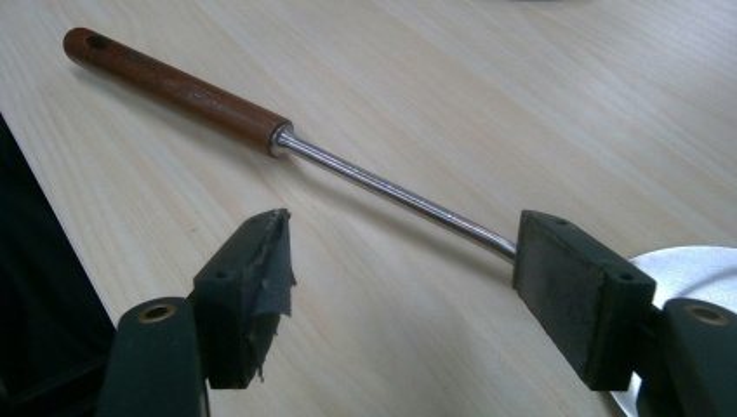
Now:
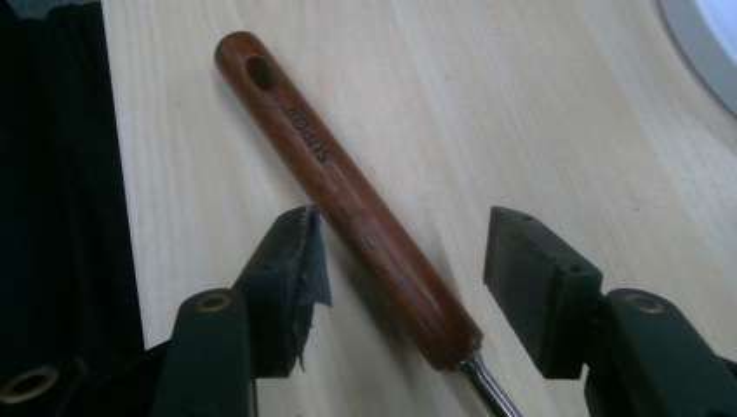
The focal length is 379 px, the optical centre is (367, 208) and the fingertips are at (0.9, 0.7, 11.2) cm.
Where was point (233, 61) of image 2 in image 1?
[76, 42]
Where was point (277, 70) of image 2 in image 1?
[109, 40]
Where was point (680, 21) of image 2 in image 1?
out of view
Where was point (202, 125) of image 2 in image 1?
[73, 98]
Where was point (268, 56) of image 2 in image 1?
[101, 35]
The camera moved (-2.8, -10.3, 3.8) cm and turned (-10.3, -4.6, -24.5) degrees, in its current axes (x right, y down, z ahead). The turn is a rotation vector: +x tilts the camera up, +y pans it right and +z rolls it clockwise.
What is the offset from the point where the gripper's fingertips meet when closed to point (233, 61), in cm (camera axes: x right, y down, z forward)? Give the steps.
Match in image 1: (76, 42)
Lens distortion: small
With the camera's turn undone = (76, 42) rotated by (10.3, 4.6, 24.5) degrees = (202, -147)
Shift in y = -147 - 61 = -208 px
Pixels from centre = -147 - 208 = -355 px
Depth = (focal length * move down - pixels from centre * move ahead) / shift = (379 * (-10.3) - (-355) * 3.8) / (-208) = (-3903.7 - (-1349)) / (-208) = -2554.7 / (-208) = 12.3 cm
Right of the camera = (x - centre x) * depth / focal length = (233 - 367) * 12.3 / 379 = -4.3 cm
Down from the camera = (y - centre y) * depth / focal length = (61 - 208) * 12.3 / 379 = -4.8 cm
Offset = (right, down, depth) - fingertips = (-4.3, -4.8, 12.3) - (0.9, 0.7, 11.2) = (-5.2, -5.5, 1.1) cm
Would closing now pinch that exact spot? no
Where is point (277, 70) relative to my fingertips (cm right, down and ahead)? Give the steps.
Match in image 1: (109, 40)
Lens distortion: small
With the camera's turn undone = (109, 40) rotated by (10.3, 4.6, 24.5) degrees = (235, -136)
Shift in y = -136 - 70 = -206 px
Pixels from centre = -136 - 208 = -344 px
Depth = (focal length * move down - pixels from centre * move ahead) / shift = (379 * (-10.3) - (-344) * 3.8) / (-206) = (-3903.7 - (-1307.2)) / (-206) = -2596.5 / (-206) = 12.6 cm
Right of the camera = (x - centre x) * depth / focal length = (277 - 367) * 12.6 / 379 = -3.0 cm
Down from the camera = (y - centre y) * depth / focal length = (70 - 208) * 12.6 / 379 = -4.6 cm
Offset = (right, down, depth) - fingertips = (-3.0, -4.6, 12.6) - (0.9, 0.7, 11.2) = (-3.9, -5.3, 1.4) cm
Would closing now pinch that exact spot? no
